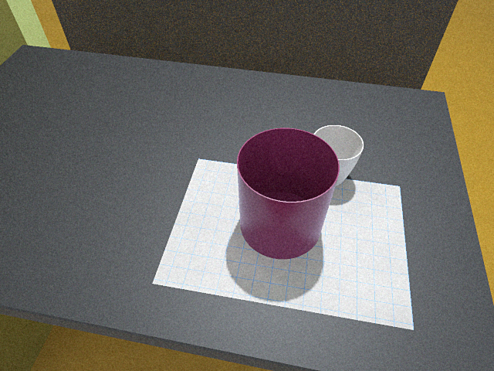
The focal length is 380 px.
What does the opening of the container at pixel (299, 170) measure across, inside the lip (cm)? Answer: Approx. 11 centimetres
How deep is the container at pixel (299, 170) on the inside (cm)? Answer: Approx. 12 centimetres
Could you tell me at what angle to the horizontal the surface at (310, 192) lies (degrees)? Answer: Approx. 89 degrees
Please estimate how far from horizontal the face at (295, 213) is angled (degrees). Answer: Approx. 89 degrees
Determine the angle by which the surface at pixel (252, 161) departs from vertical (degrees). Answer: Approx. 1 degree
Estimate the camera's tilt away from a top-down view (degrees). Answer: Approx. 40 degrees
